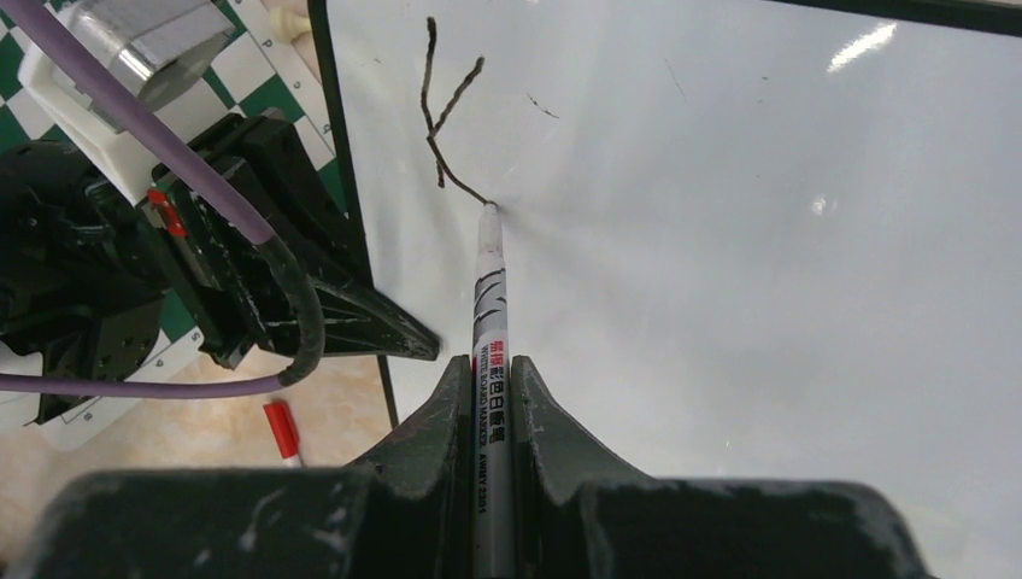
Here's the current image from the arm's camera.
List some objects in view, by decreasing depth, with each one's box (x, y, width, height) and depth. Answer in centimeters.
- red marker: [263, 400, 41, 68], 37.4 cm
- green white chessboard: [0, 0, 346, 344], 37.2 cm
- whiteboard: [328, 0, 694, 579], 17.2 cm

